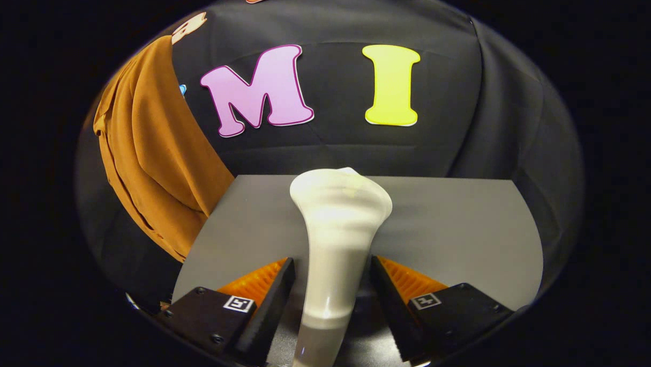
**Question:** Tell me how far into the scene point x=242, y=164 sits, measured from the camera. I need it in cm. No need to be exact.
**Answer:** 69 cm

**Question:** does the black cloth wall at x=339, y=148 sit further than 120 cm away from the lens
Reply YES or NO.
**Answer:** NO

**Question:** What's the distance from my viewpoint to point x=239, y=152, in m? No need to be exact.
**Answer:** 0.64 m

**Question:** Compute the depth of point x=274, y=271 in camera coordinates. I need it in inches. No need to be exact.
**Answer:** 5 in

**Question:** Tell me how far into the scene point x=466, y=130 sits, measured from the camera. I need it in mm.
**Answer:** 473 mm

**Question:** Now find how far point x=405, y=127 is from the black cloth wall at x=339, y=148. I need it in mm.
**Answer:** 249 mm

